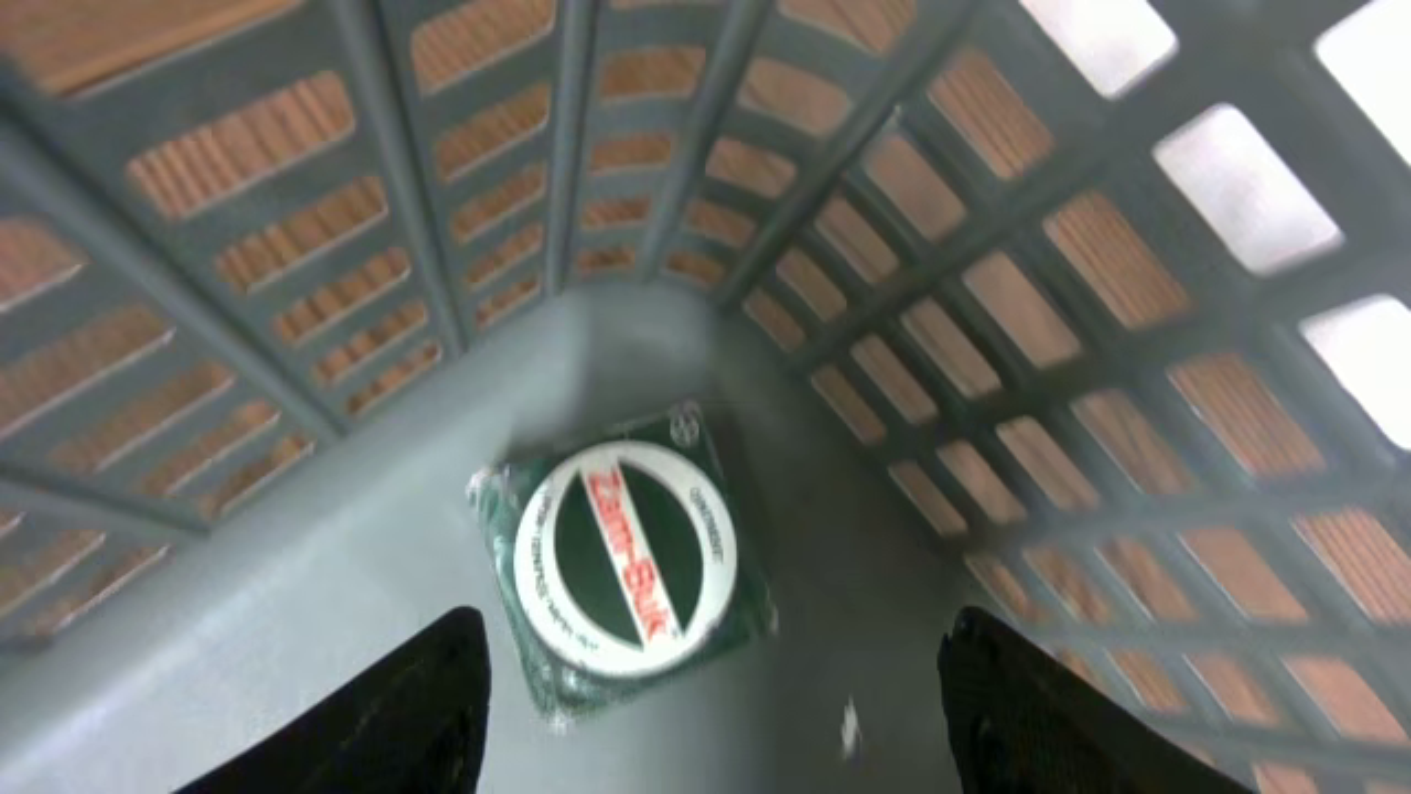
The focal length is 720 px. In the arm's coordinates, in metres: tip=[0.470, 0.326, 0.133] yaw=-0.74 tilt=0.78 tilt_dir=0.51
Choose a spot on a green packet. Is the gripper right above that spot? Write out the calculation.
Green packet: pixel (633, 592)
Going straight down, the gripper lands at: (606, 627)
Gap right in the picture: about 0.006 m
Gap up in the picture: about 0.008 m
Picture right, in the arm's axes = (cos(yaw), sin(yaw)) = (cos(-0.74), sin(-0.74)) = (0.738, -0.674)
Picture up, in the arm's axes = (-sin(yaw), cos(yaw)) = (0.674, 0.738)
Move = gap right * picture right + gap up * picture up = 0.006 * (0.738, -0.674) + 0.008 * (0.674, 0.738) = (0.010, 0.002) m
Goal = tip + move = (0.470, 0.326) + (0.010, 0.002) = (0.480, 0.328) m
Length of the move = sqrt(0.010^2 + 0.002^2) = 0.010 m
Lined up (within 0.02 m)? 0.010 < 0.02, so yes
